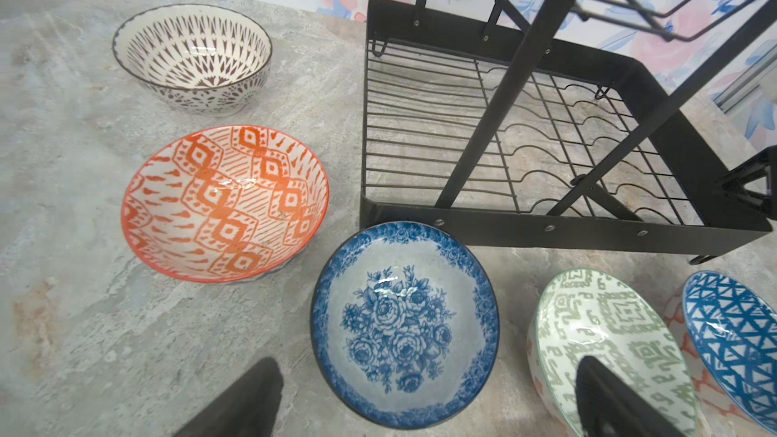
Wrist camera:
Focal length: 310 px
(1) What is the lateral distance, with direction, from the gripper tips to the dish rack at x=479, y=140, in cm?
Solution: Just about 3.1 centimetres to the right.
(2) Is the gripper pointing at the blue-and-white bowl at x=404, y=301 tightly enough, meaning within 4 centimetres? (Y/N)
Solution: N.
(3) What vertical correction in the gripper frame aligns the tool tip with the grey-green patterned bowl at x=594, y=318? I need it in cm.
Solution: The up/down offset of the grey-green patterned bowl at x=594, y=318 from the tool axis, in the end effector's frame, is 11.5 centimetres down.
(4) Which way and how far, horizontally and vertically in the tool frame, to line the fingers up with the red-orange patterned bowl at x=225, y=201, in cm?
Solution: The alignment correction needed for the red-orange patterned bowl at x=225, y=201 in the tool frame is 15.9 centimetres to the left and 2.3 centimetres down.
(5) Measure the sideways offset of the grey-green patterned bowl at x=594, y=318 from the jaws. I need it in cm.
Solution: Roughly 14.5 centimetres to the right for the grey-green patterned bowl at x=594, y=318.
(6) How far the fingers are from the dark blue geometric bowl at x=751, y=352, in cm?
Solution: About 35.4 centimetres from the dark blue geometric bowl at x=751, y=352.
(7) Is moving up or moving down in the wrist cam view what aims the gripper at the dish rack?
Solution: Nudge it up.
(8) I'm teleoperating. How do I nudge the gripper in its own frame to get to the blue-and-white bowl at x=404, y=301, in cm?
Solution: The hand-frame displacement from the fingertips to the blue-and-white bowl at x=404, y=301 is 1.7 centimetres to the left, 8.8 centimetres down and 12.1 centimetres forward.
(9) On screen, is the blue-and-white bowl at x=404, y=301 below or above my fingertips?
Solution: The blue-and-white bowl at x=404, y=301 appears above the fingertips in the photo.
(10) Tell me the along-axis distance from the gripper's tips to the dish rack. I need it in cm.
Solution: Around 10.6 centimetres to go.
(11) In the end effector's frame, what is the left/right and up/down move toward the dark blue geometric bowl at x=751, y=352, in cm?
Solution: The sideways and vertical offset from the gripper's axis to the dark blue geometric bowl at x=751, y=352 is 29.5 centimetres to the right and 15.2 centimetres down.
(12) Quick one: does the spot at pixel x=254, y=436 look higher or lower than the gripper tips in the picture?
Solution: In the picture, the spot at pixel x=254, y=436 appears lower than the gripper tips.
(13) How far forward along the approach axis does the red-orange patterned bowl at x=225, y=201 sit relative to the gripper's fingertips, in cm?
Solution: 15.7 centimetres or so.
